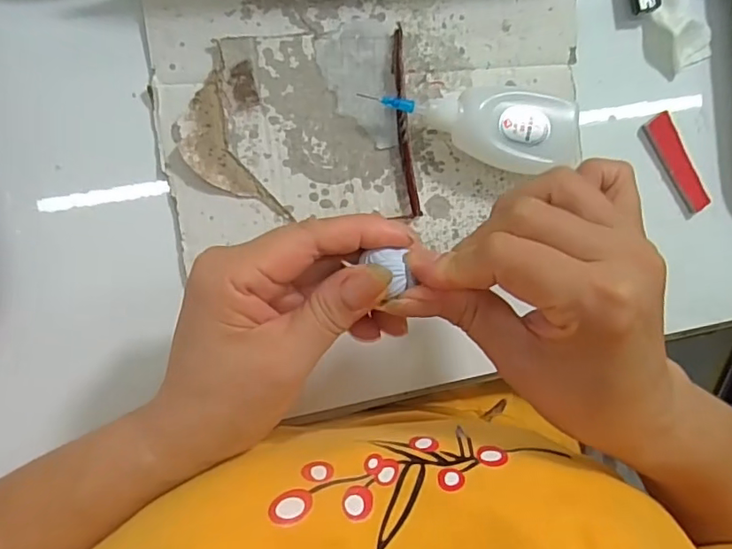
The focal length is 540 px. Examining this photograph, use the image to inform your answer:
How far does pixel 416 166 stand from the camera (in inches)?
12.06

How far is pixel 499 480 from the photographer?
204 mm

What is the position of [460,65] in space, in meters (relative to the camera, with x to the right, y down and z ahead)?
(0.054, -0.118, 0.307)

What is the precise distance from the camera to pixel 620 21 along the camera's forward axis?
32.1 cm

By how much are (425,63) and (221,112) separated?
115mm

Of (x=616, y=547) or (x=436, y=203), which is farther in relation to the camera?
(x=436, y=203)

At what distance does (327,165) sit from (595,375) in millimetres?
177

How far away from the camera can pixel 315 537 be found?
0.614ft

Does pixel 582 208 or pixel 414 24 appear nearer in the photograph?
pixel 582 208

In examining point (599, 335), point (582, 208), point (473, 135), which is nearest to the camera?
point (599, 335)

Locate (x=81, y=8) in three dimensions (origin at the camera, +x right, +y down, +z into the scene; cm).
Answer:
(-14.7, -13.8, 28.9)

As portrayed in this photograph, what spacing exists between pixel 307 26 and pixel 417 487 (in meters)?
0.236

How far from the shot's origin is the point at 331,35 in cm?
29.3

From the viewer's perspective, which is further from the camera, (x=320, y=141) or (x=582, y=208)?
(x=320, y=141)

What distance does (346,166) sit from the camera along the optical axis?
0.299 metres

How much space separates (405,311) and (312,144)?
0.415 ft

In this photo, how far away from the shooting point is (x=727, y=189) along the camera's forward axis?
0.334 metres

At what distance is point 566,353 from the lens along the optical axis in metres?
0.187

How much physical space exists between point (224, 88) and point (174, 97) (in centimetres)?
2.7

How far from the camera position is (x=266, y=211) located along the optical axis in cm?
29.6

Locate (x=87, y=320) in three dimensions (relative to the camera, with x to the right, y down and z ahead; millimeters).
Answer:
(-157, 26, 311)

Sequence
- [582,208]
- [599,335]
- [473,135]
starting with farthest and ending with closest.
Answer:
[473,135], [582,208], [599,335]

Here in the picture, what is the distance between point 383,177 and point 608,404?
0.547ft
